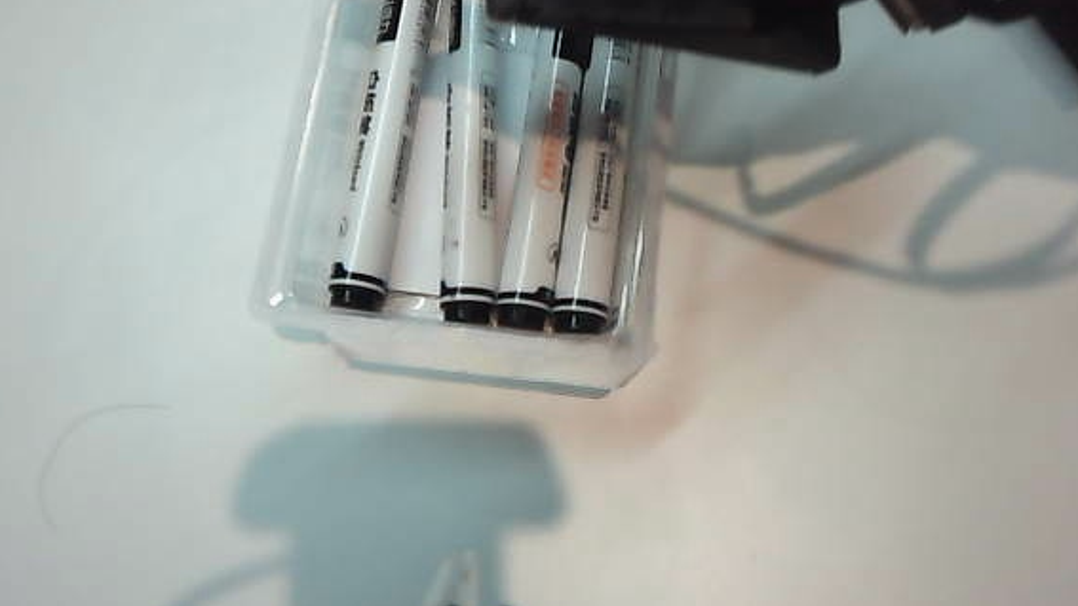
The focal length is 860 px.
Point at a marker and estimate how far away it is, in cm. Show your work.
Position in the image: (367, 230)
Edges: (365, 81), (419, 90)
Size in pixels = sqrt((419 - 365)^2 + (90 - 81)^2) = 55 px
Real size: about 1.6 cm
Depth = focal length * real size / size in pixels = 860 * 1.6 / 55 = 25.0 cm
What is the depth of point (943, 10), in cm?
19.7
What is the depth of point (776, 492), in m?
0.232
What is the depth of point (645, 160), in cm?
24.4
